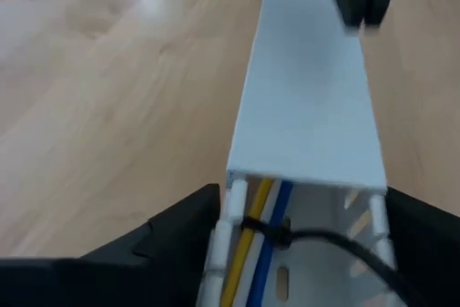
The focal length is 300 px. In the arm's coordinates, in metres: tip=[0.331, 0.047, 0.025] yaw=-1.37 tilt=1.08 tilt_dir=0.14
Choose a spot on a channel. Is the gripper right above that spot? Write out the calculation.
Channel: at (311, 107)
Going straight down, the gripper lands at: (299, 197)
Offset right in the image ≈ 0.002 m
Offset up in the image ≈ 0.027 m
Image right, in the arm's axes = (cos(yaw), sin(yaw)) = (cos(-1.37), sin(-1.37)) = (0.199, -0.980)
Image up, in the arm's axes = (-sin(yaw), cos(yaw)) = (0.980, 0.199)
Move = offset right × image right + offset up × image up = 0.002 × (0.199, -0.980) + 0.027 × (0.980, 0.199) = (0.027, 0.003) m
Goal = tip + move = (0.331, 0.047) + (0.027, 0.003) = (0.358, 0.050) m
Length of the move = √(0.027² + 0.003²) = 0.027 m
Lined up (within 0.02 m)? 0.027 ≥ 0.02, so no
